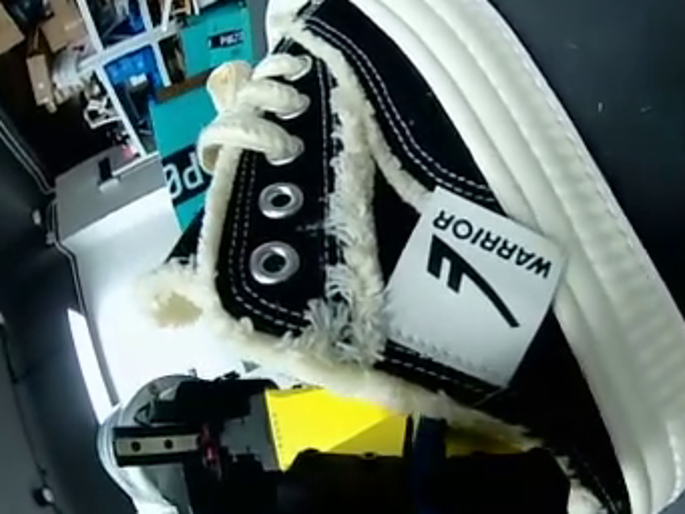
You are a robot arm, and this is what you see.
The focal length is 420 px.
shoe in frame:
yes
